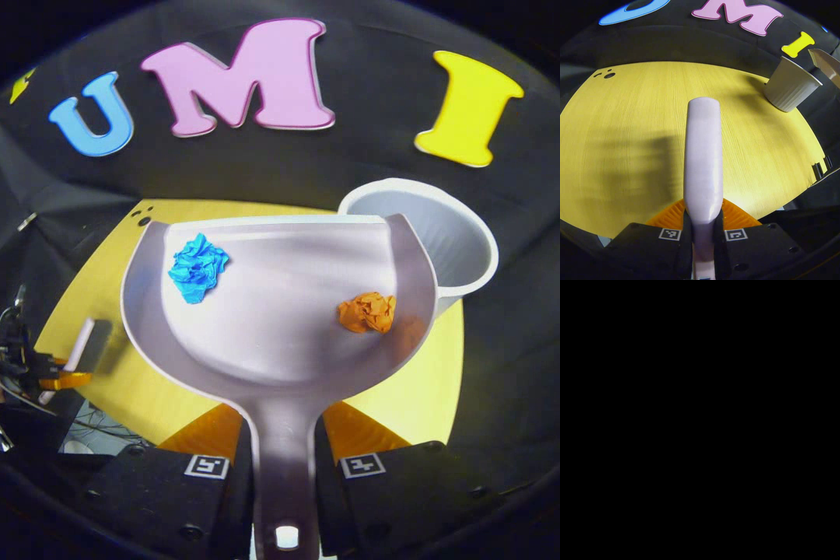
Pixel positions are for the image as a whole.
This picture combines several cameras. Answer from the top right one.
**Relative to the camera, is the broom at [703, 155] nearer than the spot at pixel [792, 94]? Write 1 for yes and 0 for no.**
1

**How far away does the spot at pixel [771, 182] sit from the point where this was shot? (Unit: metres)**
0.25 metres.

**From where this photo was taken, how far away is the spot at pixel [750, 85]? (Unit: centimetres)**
47 centimetres.

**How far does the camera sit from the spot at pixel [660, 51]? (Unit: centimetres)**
40 centimetres.

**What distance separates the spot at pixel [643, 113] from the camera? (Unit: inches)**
11 inches.

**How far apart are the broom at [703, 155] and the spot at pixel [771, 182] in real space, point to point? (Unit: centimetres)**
24 centimetres.

